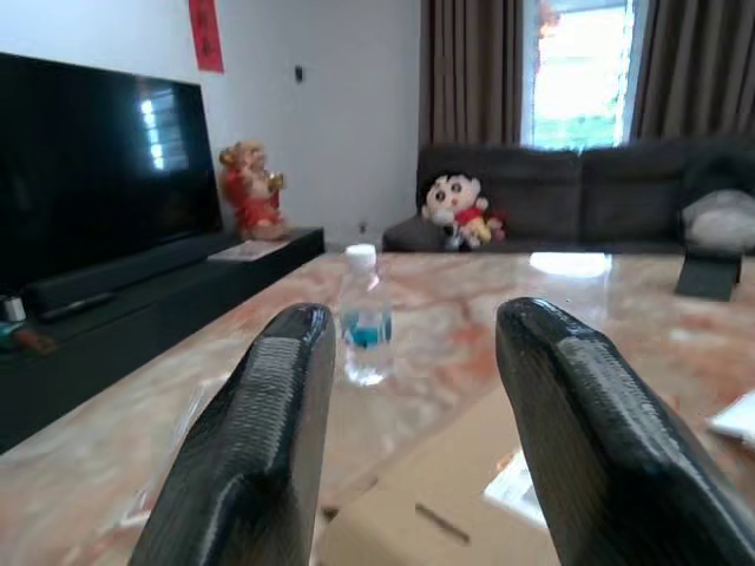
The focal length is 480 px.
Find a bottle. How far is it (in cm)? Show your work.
Location: (366, 301)
Edge pixels: (364, 244), (367, 384)
Span in pixels = √((367 - 364)² + (384 - 244)²) = 140 px
Real span ≈ 14.1 cm
Depth = focal length · real span / span in pixels = 480 · 14.1 / 140 = 48.3 cm
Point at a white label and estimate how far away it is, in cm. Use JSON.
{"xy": [510, 492], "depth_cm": 30.9}
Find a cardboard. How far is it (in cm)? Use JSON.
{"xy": [426, 513], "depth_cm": 29.1}
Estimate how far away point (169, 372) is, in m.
0.539
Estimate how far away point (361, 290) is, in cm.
46.3
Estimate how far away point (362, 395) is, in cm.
46.4
